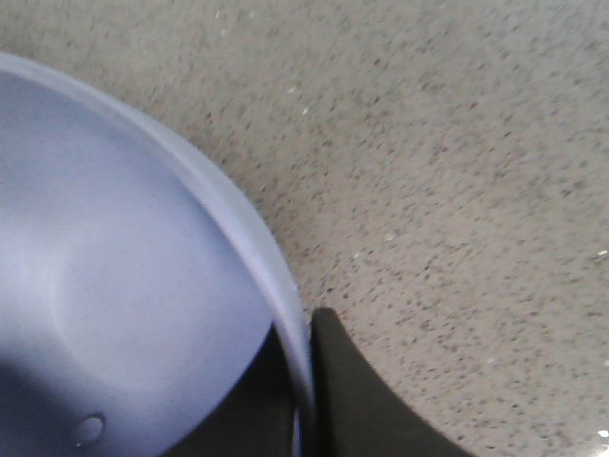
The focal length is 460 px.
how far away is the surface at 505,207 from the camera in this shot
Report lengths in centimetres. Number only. 24.5
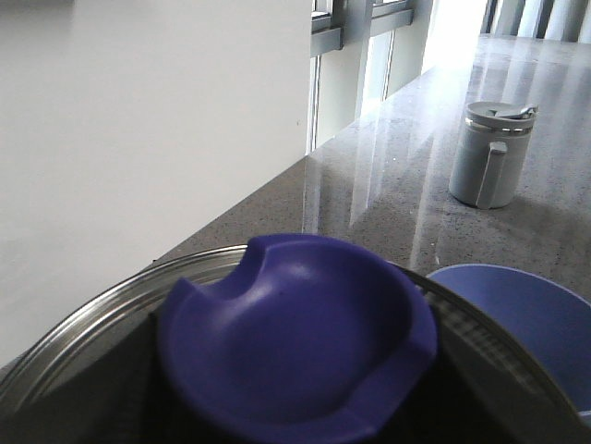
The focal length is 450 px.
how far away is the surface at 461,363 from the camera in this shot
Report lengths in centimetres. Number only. 9.2
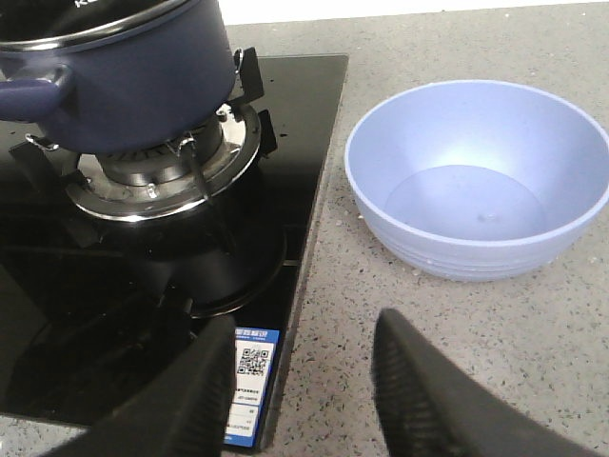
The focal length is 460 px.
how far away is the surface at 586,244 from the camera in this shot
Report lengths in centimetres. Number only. 30.7
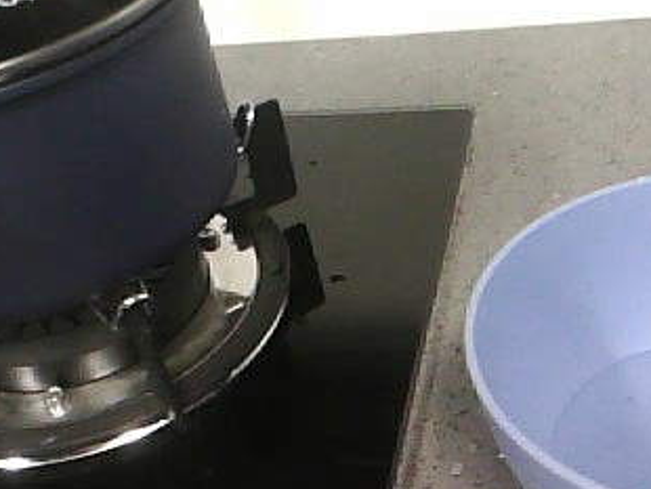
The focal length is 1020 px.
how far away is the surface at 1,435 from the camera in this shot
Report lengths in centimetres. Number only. 39.1
